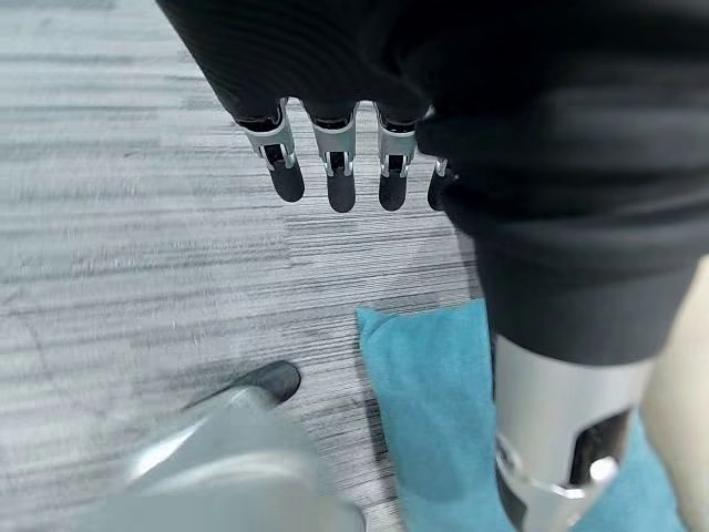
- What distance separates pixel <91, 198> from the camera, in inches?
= 22.0
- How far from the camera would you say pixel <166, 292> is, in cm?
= 55.9
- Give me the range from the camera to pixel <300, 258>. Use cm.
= 61.5
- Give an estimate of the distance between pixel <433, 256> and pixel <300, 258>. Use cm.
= 26.1
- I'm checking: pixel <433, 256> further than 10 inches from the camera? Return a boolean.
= True
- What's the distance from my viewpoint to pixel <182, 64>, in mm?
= 633
